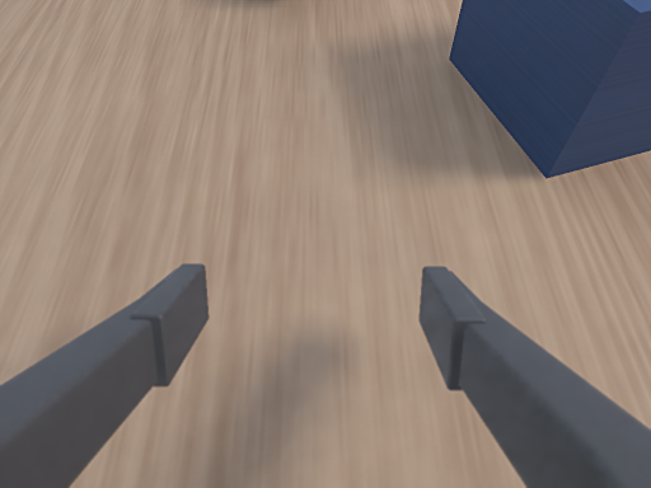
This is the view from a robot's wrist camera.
1. Need to know the nearer one: the surface at (468, 112) or the bin seen at (561, 75).
the bin seen at (561, 75)
2. Need to know the nearer one: the surface at (285, 94) or the surface at (171, 234).
the surface at (171, 234)
3. Need to know the nearer one: the surface at (261, 233) or the surface at (229, 107).
the surface at (261, 233)
